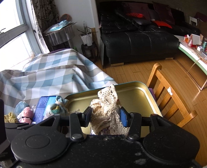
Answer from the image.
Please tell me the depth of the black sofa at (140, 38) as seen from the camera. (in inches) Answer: 35.1 inches
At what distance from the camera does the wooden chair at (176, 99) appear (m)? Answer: 0.226 meters
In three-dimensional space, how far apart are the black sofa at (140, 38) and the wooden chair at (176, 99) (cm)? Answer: 86.5 centimeters
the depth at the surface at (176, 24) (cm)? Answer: 162.3 centimeters
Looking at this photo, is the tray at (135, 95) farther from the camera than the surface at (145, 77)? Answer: Nope
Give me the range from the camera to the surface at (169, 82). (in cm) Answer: 25.7 centimeters
